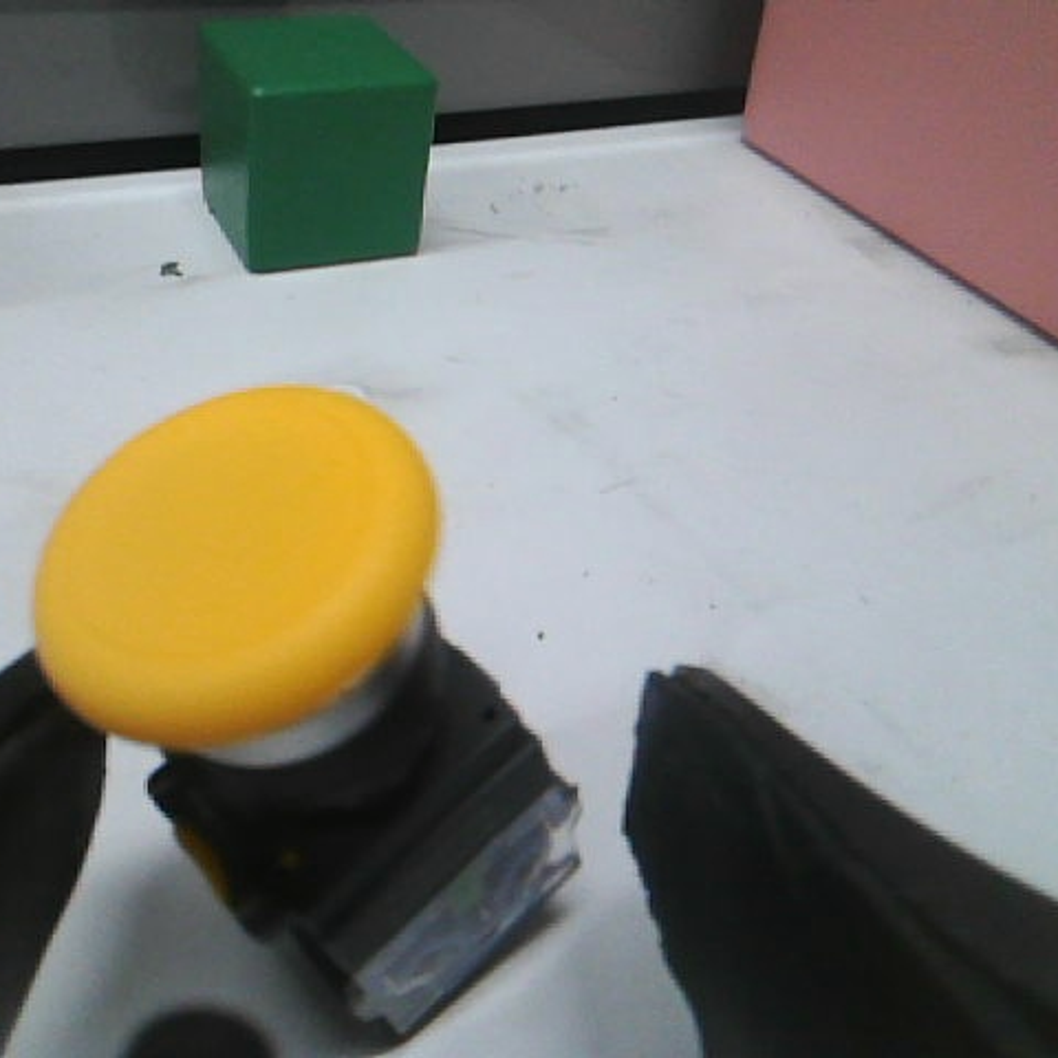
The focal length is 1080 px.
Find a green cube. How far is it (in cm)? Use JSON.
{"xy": [316, 104], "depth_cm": 25.6}
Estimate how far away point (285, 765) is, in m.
0.104
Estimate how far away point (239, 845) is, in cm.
11.9
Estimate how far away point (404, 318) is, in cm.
26.9
